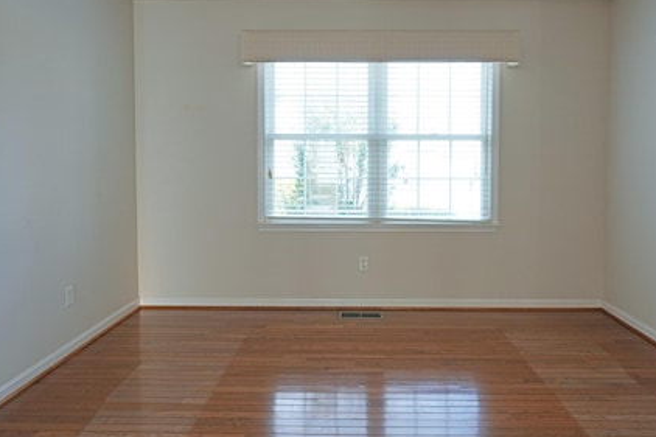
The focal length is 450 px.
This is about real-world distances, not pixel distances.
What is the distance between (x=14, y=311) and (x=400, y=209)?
2530mm

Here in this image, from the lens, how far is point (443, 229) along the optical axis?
3555 mm

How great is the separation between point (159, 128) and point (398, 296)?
91.4 inches

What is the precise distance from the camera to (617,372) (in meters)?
2.54

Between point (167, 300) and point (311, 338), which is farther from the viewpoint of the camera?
point (167, 300)

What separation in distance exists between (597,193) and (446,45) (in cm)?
167

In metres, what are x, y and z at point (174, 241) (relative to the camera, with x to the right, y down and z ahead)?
(-1.21, 0.17, 3.69)

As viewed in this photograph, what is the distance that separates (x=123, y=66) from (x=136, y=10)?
0.48m

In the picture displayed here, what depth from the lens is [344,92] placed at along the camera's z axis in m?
3.49

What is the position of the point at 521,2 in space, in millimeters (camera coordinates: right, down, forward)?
(1494, -1666, 3217)

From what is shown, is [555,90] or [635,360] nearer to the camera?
[635,360]

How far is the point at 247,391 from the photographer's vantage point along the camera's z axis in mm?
2458

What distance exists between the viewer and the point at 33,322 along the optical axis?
2.62 meters

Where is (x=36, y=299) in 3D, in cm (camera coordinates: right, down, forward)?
(-160, 43, 264)

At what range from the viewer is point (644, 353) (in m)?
2.77

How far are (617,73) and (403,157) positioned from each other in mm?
1732

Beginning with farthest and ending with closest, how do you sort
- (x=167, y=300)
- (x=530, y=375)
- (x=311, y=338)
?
(x=167, y=300), (x=311, y=338), (x=530, y=375)

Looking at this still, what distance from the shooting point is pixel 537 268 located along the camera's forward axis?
353 cm

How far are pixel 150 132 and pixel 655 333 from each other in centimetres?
389

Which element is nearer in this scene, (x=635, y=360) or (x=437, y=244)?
(x=635, y=360)

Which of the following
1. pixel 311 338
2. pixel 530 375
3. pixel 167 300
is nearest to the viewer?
pixel 530 375

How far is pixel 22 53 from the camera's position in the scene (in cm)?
239

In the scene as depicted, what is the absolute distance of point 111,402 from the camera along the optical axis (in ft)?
7.91
